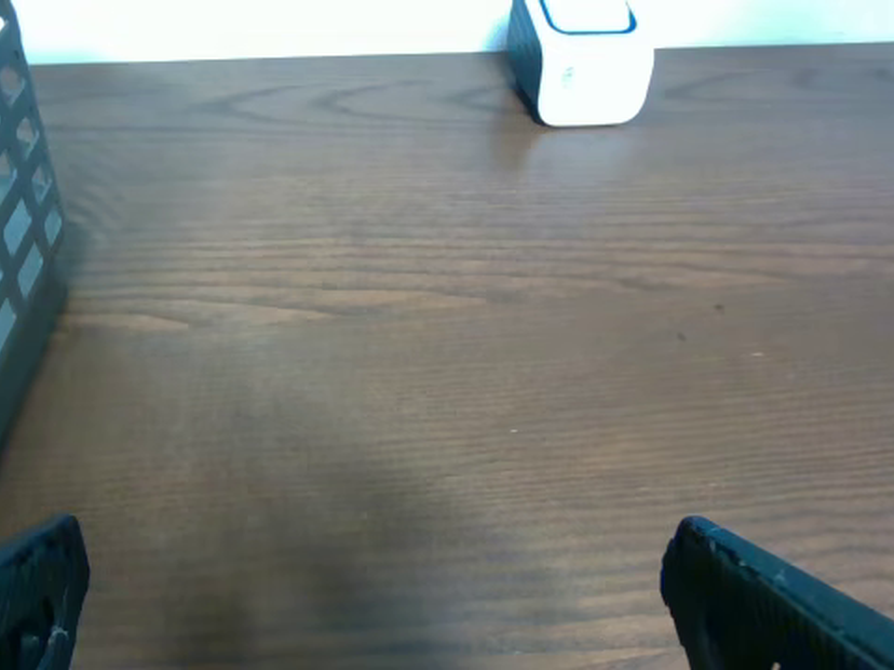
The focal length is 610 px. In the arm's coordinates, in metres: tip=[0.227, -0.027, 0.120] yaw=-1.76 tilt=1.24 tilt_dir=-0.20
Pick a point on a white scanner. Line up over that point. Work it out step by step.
White scanner: pixel (580, 47)
Going straight down, the gripper lands: below the image
Gap right in the image ~ 0.147 m
Gap up in the image ~ 0.407 m
Image right, in the arm's axes = (cos(yaw), sin(yaw)) = (cos(-1.76), sin(-1.76)) = (-0.188, -0.982)
Image up, in the arm's axes = (-sin(yaw), cos(yaw)) = (0.982, -0.188)
Move = gap right * image right + gap up * image up = 0.147 * (-0.188, -0.982) + 0.407 * (0.982, -0.188) = (0.372, -0.221) m
New position = tip + move = (0.227, -0.027) + (0.372, -0.221) = (0.599, -0.248) m
Distance to move = sqrt(0.372**2 + (-0.221)**2) = 0.433 m
Already lined up (within 0.02 m)? 0.433 >= 0.02, so no
